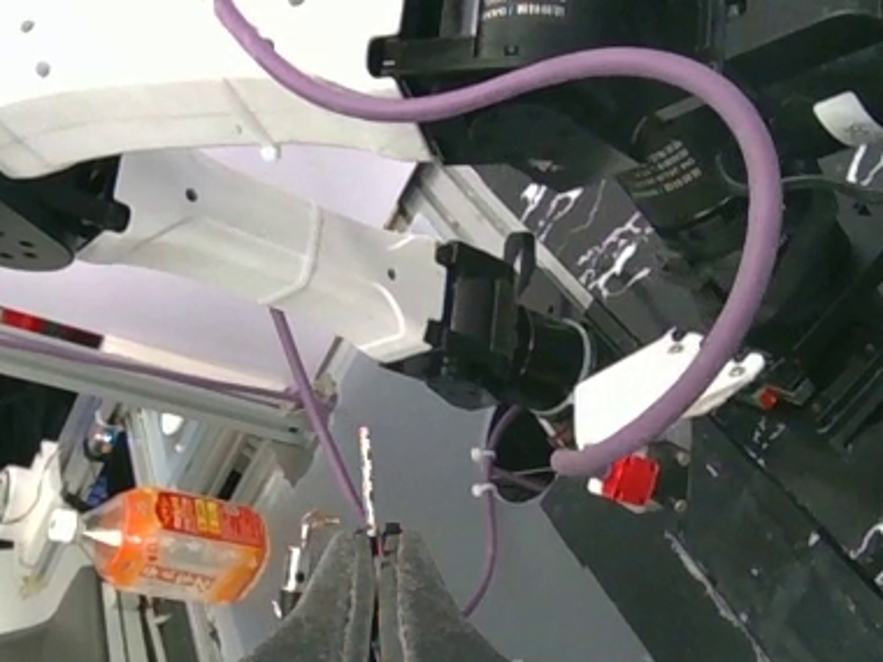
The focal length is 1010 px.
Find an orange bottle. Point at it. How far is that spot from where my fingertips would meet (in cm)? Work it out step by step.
Where the fingertips would meet: pixel (379, 546), depth ≈ 14.9 cm
Orange bottle: pixel (175, 544), depth ≈ 93.1 cm
Forward = object depth − fingertip depth = 93.1 − 14.9 = 78.2 cm
Right of the fingertips ≈ -19.8 cm
Down from the fingertips ≈ 9.9 cm
Total distance = √(forward² + right² + down²) = √(78.2² + (-19.8)² + 9.9²) = 81.3 cm
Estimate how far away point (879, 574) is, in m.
0.46
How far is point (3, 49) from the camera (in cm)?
35.5
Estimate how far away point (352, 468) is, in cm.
89.9
